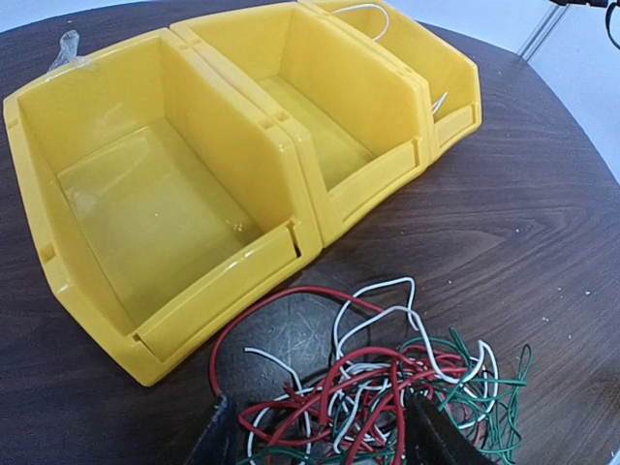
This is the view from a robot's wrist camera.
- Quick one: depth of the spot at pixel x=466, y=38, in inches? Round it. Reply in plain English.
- The spot at pixel x=466, y=38 has a depth from the camera of 21 inches.
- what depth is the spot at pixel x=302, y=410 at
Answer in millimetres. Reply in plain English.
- The distance between the lens and the spot at pixel x=302, y=410 is 150 millimetres.
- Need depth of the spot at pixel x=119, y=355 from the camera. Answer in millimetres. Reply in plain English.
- In this image, the depth of the spot at pixel x=119, y=355 is roughly 115 millimetres.
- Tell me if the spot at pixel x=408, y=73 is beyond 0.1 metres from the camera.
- Yes.
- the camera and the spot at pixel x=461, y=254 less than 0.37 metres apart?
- Yes.
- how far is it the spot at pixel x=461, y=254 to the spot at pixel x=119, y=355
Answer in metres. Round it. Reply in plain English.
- Between the spot at pixel x=461, y=254 and the spot at pixel x=119, y=355, the distance is 0.24 metres.
